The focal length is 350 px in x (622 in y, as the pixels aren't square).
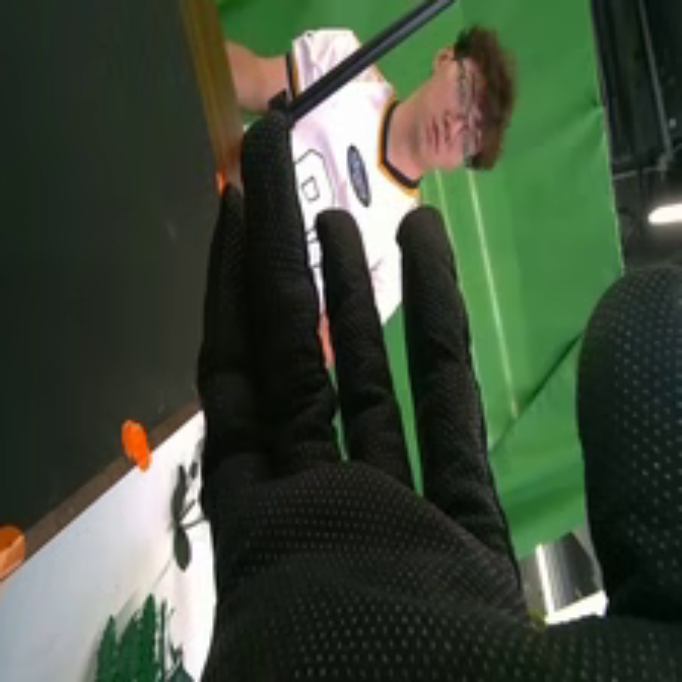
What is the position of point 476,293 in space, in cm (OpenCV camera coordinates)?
(52.4, -10.0, 136.2)

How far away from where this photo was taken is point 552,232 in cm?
131.4

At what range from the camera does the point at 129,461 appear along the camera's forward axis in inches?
7.73

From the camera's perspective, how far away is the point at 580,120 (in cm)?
122.6

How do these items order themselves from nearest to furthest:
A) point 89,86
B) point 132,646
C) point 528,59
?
point 132,646 < point 89,86 < point 528,59

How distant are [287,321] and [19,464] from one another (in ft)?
0.432

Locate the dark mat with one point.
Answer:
(95,229)

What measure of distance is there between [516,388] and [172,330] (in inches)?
54.40

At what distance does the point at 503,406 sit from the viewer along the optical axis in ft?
4.514

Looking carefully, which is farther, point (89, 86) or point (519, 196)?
point (519, 196)

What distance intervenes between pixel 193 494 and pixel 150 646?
0.216 feet

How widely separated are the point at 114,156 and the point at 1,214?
0.279ft

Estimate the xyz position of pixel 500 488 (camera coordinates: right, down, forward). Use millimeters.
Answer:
(630, 341, 1380)

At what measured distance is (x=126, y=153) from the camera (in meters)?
0.245

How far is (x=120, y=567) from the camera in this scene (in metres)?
0.177

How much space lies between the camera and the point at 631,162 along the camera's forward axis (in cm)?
208.5

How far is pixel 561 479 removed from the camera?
4.405 feet

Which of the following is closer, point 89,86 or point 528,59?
point 89,86
